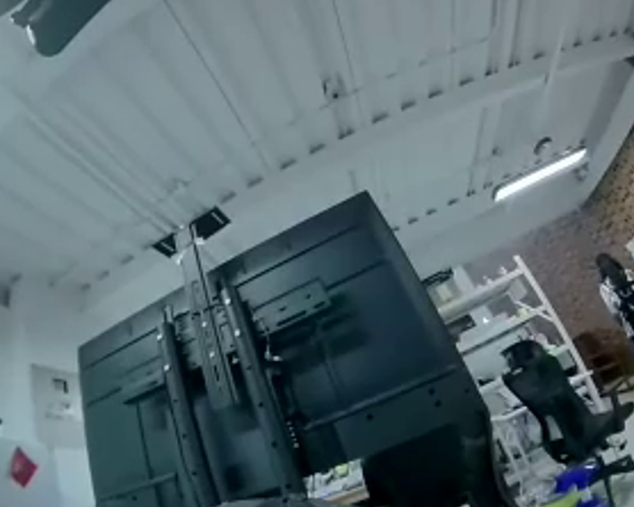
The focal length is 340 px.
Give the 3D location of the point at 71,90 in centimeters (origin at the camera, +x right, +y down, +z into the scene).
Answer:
(-139.2, -101.9, 172.4)

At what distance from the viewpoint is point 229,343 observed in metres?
0.952

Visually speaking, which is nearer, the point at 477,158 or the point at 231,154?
the point at 231,154

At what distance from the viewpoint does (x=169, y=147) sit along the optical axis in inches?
92.97

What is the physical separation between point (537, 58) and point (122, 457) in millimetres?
4301

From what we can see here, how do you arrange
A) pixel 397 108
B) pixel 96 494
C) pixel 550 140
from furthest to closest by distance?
1. pixel 550 140
2. pixel 397 108
3. pixel 96 494

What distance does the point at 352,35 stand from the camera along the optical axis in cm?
224.5

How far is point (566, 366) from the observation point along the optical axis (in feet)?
11.440

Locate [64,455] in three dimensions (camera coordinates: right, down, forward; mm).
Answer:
(-1858, 1407, 1863)

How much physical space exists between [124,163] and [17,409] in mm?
1968

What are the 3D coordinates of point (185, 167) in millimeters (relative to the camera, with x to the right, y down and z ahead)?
(-985, -677, 2560)

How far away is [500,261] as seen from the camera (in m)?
4.869

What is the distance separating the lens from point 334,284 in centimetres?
106.7

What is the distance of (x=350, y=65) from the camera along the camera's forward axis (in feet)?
7.984

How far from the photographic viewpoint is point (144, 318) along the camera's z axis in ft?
4.006

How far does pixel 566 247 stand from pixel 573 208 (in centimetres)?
68.6

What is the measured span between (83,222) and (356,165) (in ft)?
7.694

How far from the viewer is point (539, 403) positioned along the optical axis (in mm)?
2165

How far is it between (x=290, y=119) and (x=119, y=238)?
1.743m

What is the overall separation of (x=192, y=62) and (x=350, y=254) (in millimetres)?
1688

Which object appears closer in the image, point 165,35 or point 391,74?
point 165,35

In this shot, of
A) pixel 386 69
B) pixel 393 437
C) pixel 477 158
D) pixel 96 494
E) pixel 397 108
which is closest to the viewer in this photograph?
pixel 393 437
